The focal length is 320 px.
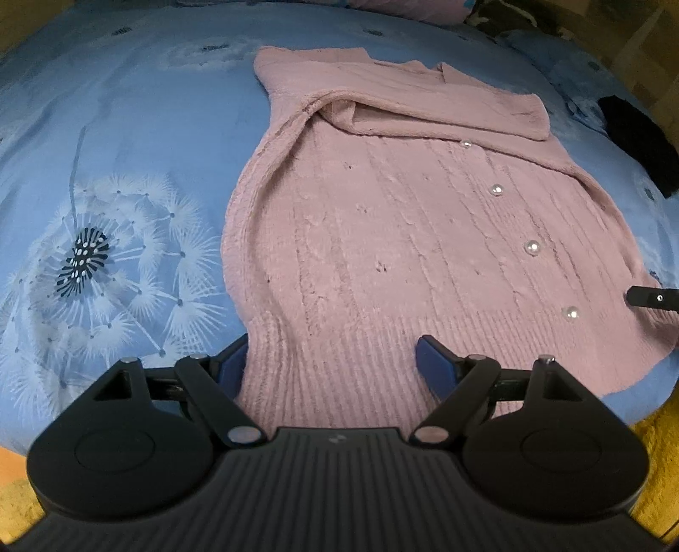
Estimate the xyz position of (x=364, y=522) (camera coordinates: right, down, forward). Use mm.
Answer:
(4, 40, 38)

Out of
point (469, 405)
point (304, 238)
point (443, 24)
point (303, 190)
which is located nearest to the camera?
point (469, 405)

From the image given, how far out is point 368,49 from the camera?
18.74 inches

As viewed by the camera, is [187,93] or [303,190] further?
[187,93]

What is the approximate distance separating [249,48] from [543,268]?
19.45 inches

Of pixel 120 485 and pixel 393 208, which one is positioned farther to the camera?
pixel 393 208

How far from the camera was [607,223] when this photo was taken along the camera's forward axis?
0.937 ft

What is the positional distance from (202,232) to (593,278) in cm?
32.1

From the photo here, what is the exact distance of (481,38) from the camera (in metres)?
0.776

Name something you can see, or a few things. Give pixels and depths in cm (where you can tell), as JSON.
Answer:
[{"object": "black garment", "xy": [641, 140]}, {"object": "pink knitted cardigan", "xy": [403, 238], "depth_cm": 20.9}, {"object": "blue sheet", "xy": [127, 149], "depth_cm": 24.1}]

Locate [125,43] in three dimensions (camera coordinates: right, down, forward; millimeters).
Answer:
(-434, -456, 412)

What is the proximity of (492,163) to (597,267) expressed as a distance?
0.153 meters

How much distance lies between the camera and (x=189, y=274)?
0.172 m

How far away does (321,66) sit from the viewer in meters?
0.301

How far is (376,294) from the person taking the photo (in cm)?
17.9

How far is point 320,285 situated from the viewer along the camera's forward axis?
0.178 meters

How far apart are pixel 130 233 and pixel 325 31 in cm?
57.5

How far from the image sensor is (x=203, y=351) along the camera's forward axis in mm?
147
